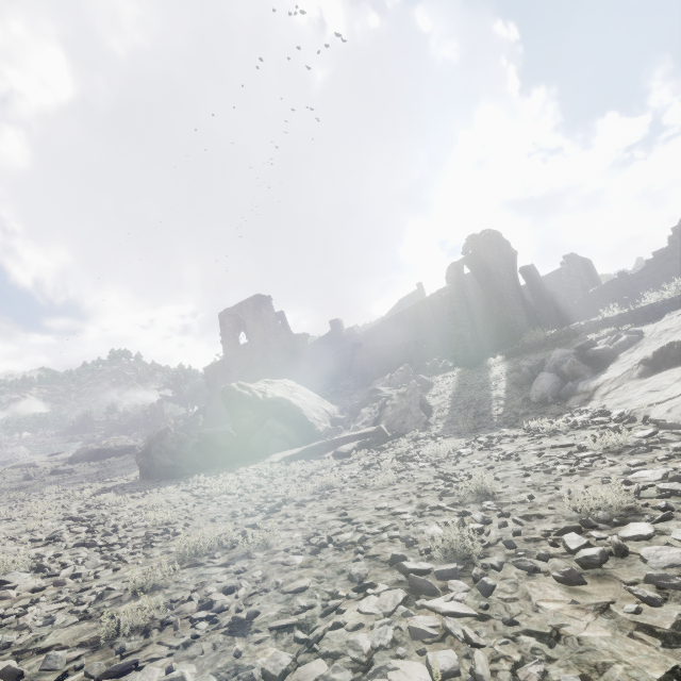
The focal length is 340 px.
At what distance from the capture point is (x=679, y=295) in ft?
32.1

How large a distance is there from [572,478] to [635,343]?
6.76 m

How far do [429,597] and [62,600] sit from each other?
2.65 meters

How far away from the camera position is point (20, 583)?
116 inches

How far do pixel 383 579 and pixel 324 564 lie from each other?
543 mm

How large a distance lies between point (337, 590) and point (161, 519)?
4.30m

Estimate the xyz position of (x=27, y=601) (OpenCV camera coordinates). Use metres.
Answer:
(-2.40, 2.00, 2.61)

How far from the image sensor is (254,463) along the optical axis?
39.0ft

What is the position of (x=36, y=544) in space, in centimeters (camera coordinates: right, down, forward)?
(-432, 290, 484)

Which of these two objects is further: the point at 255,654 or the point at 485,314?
the point at 485,314

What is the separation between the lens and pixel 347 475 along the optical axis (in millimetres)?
6082

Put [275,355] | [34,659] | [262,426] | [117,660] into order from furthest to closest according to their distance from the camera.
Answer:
[275,355]
[262,426]
[34,659]
[117,660]

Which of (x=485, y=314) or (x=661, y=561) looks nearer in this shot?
(x=661, y=561)

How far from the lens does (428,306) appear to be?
103ft

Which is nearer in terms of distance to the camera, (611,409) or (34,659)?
(34,659)

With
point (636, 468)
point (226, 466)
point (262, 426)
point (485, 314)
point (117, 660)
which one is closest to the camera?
point (117, 660)

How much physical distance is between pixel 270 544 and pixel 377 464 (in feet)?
13.0

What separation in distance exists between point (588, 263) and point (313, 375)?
26.4 m

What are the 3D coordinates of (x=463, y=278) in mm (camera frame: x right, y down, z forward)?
(6311, -3196, 17484)

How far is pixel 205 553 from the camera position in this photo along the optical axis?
10.1 feet

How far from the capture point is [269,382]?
17172 mm

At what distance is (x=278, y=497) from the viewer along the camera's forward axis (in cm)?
540

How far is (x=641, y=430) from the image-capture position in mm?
3852
